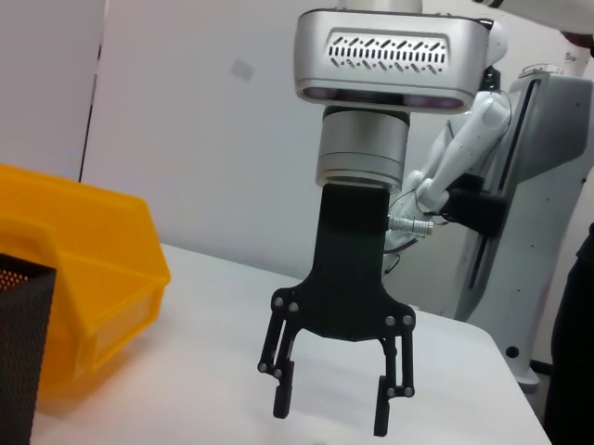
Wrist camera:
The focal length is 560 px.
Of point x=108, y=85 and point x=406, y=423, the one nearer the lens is point x=406, y=423.
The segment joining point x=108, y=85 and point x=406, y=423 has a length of 60.0 centimeters.
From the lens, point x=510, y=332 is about 198.3 centimeters away.
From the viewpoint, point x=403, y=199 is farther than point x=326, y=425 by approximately 152.9 centimeters.
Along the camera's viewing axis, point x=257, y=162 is 79.8 centimeters out.
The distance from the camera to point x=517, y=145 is 191.4 centimeters.
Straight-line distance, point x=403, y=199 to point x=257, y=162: 123.5 centimeters.
